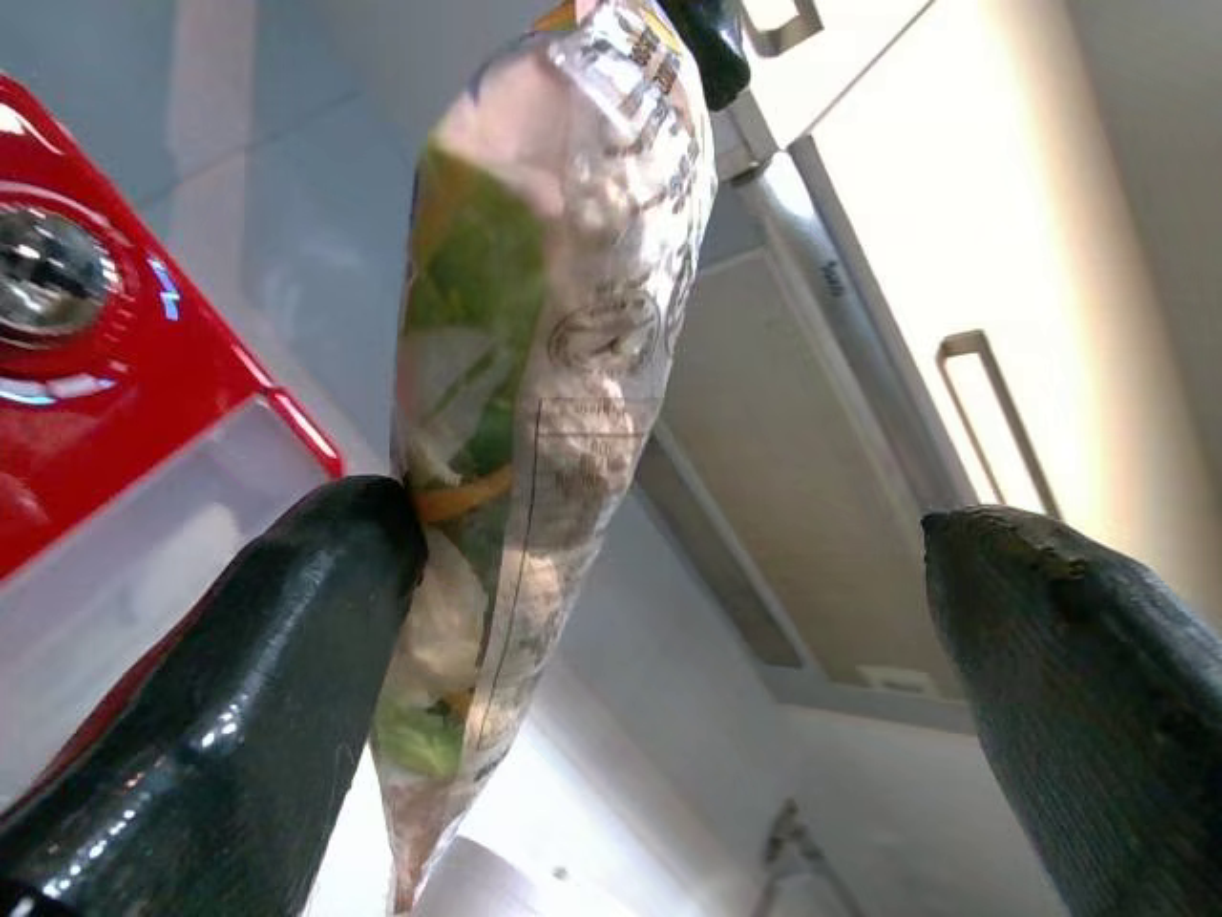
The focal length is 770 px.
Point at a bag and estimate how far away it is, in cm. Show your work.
Pixel: (545, 423)
Edges: (395, 415), (633, 477)
Span in the image = √((633 - 395)² + (477 - 415)²) = 246 px
Real span ≈ 2.8 cm
Distance = focal length × real span / span in the image = 770 × 2.8 / 246 = 8.8 cm
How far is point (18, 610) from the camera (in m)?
0.25
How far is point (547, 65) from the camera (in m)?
0.07
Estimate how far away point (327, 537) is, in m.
0.07
